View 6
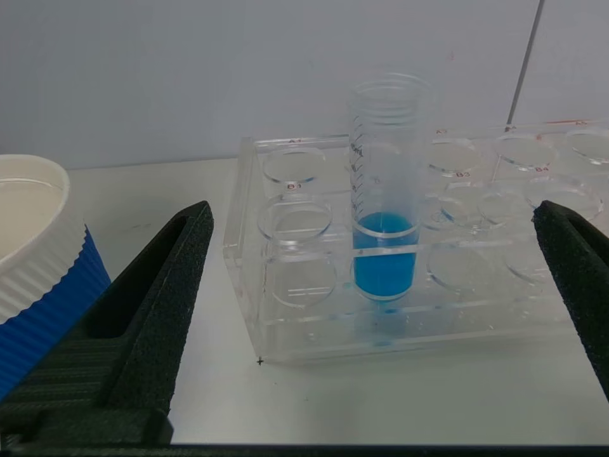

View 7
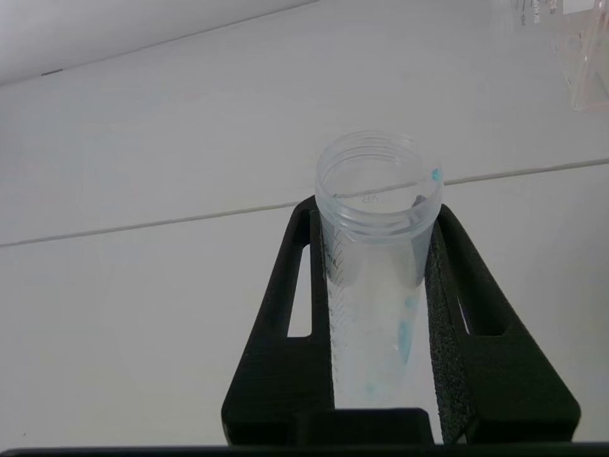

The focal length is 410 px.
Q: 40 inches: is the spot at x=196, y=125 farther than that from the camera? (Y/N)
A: N
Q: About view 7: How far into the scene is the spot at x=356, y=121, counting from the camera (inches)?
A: From the lens, the spot at x=356, y=121 is about 18.6 inches away.
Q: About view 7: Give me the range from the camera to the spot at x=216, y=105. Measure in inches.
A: The spot at x=216, y=105 sits 22.8 inches from the camera.
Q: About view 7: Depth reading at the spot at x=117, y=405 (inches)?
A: Relative to the camera, the spot at x=117, y=405 sits at a depth of 16.0 inches.
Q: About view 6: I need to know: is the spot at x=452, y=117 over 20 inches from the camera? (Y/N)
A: N
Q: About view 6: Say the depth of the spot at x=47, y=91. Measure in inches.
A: The distance between the lens and the spot at x=47, y=91 is 11.8 inches.
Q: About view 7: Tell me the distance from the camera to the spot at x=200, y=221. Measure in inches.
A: From the lens, the spot at x=200, y=221 is about 19.2 inches away.
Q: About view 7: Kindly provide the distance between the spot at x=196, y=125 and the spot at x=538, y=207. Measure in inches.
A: The spot at x=538, y=207 lies at a distance from the spot at x=196, y=125 of about 17.3 inches.
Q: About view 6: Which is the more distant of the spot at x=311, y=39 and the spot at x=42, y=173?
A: Between the spot at x=311, y=39 and the spot at x=42, y=173, the object deeper in the scene is the spot at x=311, y=39.
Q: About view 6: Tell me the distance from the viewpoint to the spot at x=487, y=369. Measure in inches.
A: The camera sees the spot at x=487, y=369 at a depth of 7.8 inches.
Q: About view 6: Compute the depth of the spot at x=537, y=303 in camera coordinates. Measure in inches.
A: Measured from the camera, the spot at x=537, y=303 is 8.7 inches away.
